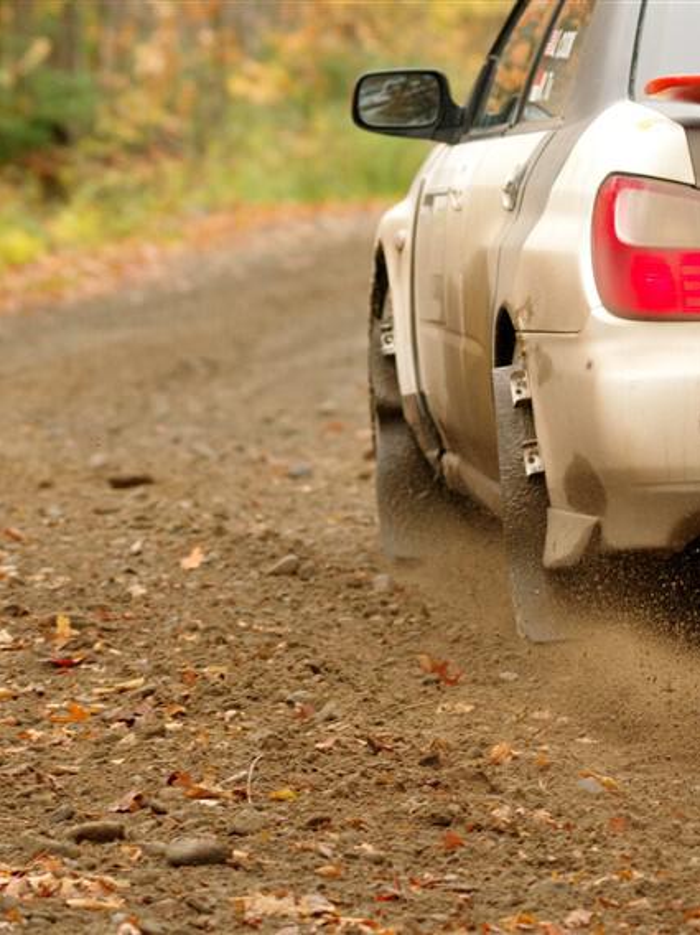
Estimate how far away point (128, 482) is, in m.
18.078
